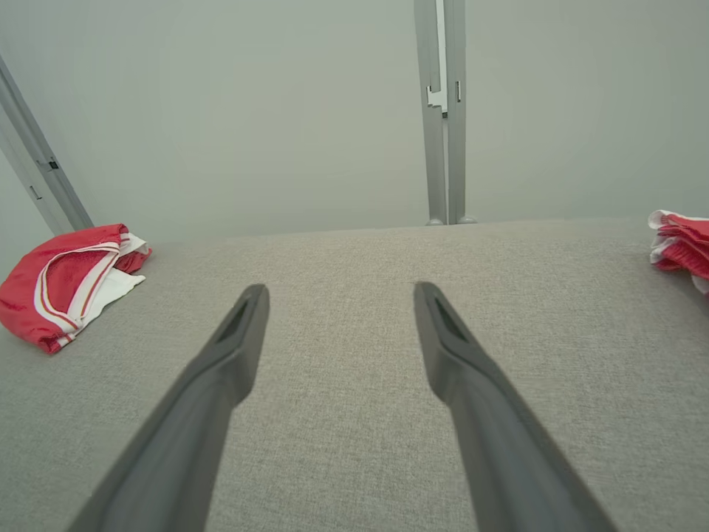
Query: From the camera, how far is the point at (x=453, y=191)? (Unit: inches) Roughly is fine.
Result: Depth: 30 inches.
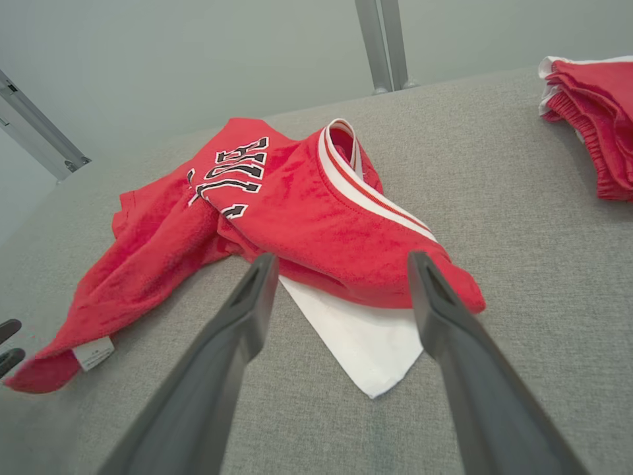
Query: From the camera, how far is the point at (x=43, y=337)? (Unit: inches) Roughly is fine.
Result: Depth: 13 inches.
